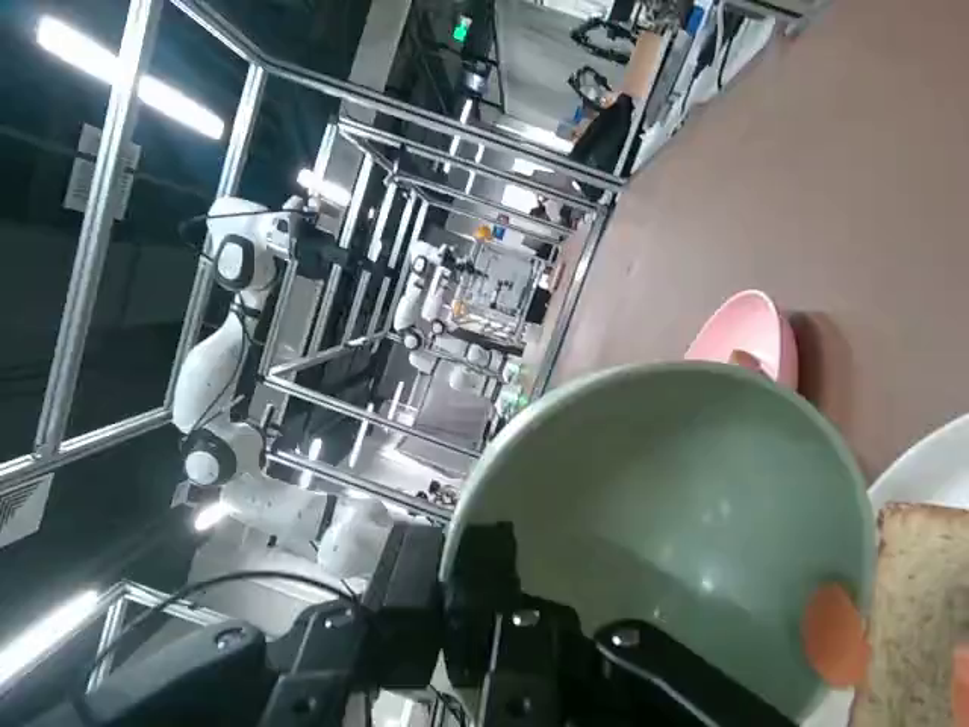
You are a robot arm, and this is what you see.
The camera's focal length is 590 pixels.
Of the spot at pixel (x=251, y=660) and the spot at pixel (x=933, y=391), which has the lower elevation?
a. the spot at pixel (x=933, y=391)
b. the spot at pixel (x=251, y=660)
a
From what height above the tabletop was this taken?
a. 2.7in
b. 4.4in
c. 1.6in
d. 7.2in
d
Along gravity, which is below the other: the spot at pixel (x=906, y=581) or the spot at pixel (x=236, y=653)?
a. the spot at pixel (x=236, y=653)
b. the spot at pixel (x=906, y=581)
b
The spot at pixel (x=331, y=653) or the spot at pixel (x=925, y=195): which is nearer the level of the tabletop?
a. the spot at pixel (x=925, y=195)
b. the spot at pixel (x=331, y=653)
a
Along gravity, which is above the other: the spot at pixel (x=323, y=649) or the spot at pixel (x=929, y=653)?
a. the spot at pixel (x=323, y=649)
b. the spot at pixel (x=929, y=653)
a
